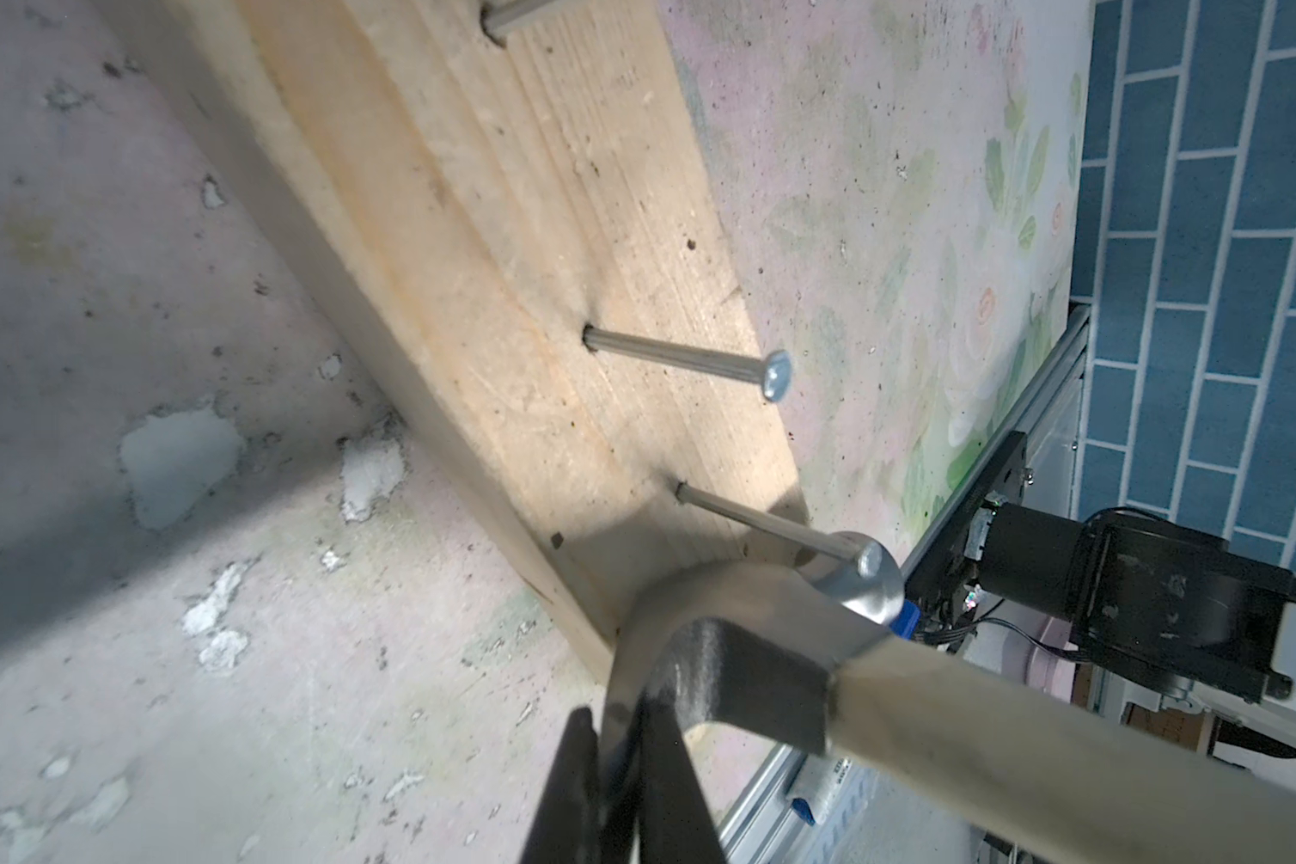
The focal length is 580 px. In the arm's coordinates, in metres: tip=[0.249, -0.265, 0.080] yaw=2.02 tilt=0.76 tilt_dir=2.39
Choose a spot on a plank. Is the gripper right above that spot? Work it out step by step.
Plank: at (482, 192)
Spot straight below the gripper: (434, 552)
Offset right in the picture: about -0.004 m
Offset up in the picture: about 0.079 m
Picture right, in the arm's axes = (cos(yaw), sin(yaw)) = (cos(2.02), sin(2.02)) = (-0.434, 0.901)
Picture up, in the arm's axes = (-sin(yaw), cos(yaw)) = (-0.901, -0.434)
Move = offset right * picture right + offset up * picture up = -0.004 * (-0.434, 0.901) + 0.079 * (-0.901, -0.434) = (-0.069, -0.038) m
Target = tip + move = (0.249, -0.265) + (-0.069, -0.038) = (0.180, -0.303) m
Length of the move = sqrt((-0.069)^2 + (-0.038)^2) = 0.079 m
Lined up (within 0.02 m)? 0.079 >= 0.02, so no
